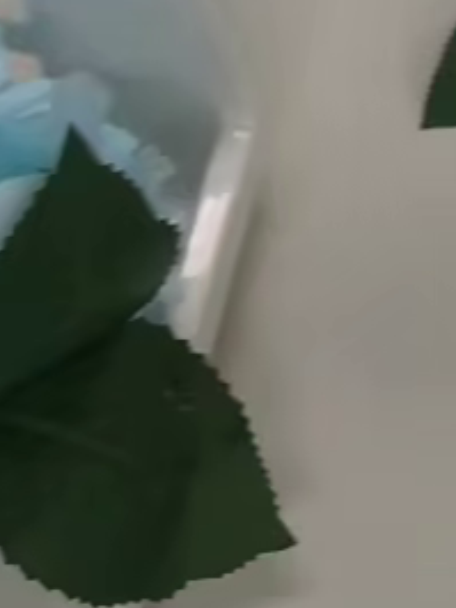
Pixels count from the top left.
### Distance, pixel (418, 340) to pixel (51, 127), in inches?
6.0 inches

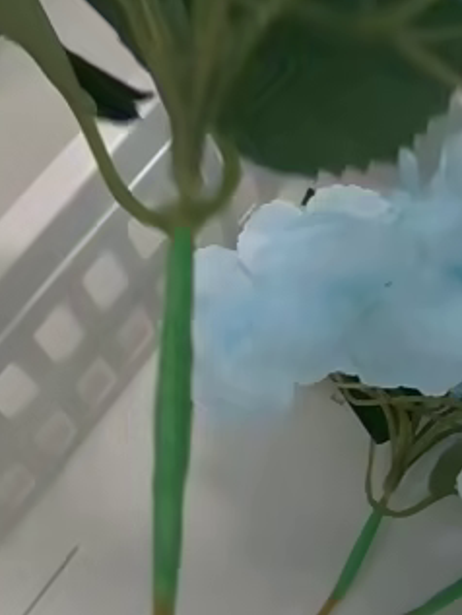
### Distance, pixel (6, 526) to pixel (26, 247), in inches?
4.8 inches

